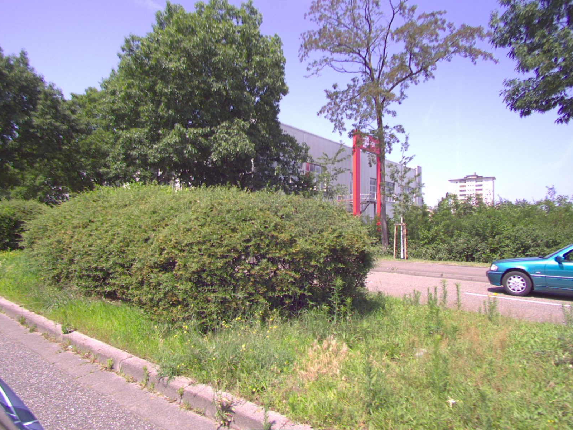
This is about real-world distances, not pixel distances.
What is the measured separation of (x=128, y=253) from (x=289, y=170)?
19822mm

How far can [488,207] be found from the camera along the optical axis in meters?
30.0

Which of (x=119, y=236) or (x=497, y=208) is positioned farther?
(x=497, y=208)

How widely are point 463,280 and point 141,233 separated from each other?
11.3 meters

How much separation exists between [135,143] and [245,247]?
2266 cm

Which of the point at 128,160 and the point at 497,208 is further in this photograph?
the point at 497,208

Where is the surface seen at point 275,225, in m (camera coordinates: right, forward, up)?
(-0.13, 4.28, -0.12)

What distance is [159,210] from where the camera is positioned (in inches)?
222

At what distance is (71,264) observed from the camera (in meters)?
6.47

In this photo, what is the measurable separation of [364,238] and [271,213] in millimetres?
1224

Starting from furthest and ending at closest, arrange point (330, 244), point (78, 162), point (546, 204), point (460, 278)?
1. point (78, 162)
2. point (546, 204)
3. point (460, 278)
4. point (330, 244)

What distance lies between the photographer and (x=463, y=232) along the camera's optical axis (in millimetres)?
24470

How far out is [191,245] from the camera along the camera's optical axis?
438cm

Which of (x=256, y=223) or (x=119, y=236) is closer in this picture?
(x=256, y=223)

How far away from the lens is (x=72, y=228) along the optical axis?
21.7 feet

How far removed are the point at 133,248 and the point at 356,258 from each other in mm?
3085

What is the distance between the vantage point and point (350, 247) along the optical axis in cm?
431

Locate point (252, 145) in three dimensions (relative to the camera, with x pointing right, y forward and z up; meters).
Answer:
(-1.81, 18.95, 3.58)

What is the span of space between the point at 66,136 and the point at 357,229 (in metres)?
29.7

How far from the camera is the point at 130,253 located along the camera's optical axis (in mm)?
5558

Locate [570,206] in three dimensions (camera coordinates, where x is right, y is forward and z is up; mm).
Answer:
(17199, 21712, 473)

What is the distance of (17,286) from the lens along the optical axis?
667 cm

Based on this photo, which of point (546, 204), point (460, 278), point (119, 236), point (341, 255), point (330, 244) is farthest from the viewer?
point (546, 204)
